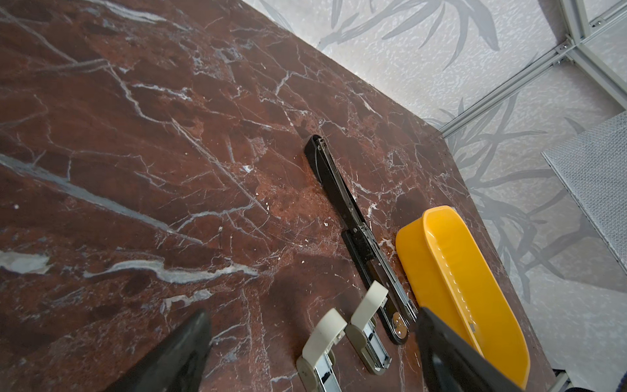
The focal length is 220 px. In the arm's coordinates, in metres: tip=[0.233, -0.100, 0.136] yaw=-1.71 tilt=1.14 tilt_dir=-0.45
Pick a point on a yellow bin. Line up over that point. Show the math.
Yellow bin: pixel (442, 236)
Spot straight below the gripper: (223, 336)
Offset right in the image ≈ 0.383 m
Offset up in the image ≈ 0.163 m
Image right, in the arm's axes = (cos(yaw), sin(yaw)) = (cos(-1.71), sin(-1.71)) = (-0.139, -0.990)
Image up, in the arm's axes = (-sin(yaw), cos(yaw)) = (0.990, -0.139)
Move = offset right × image right + offset up × image up = 0.383 × (-0.139, -0.990) + 0.163 × (0.990, -0.139) = (0.108, -0.402) m
New position = tip + move = (0.233, -0.100) + (0.108, -0.402) = (0.341, -0.502) m
Length of the move = √(0.108² + (-0.402)²) = 0.416 m
Lined up already (within 0.02 m)? 0.416 ≥ 0.02, so no
